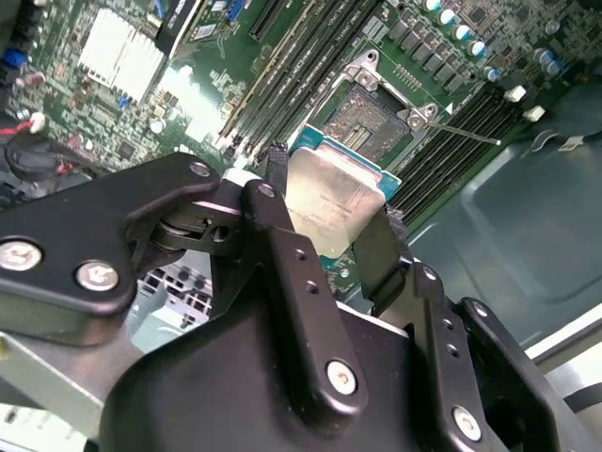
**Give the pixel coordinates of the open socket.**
x=369, y=118

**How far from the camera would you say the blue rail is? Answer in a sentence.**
I can't spot any blue rail.

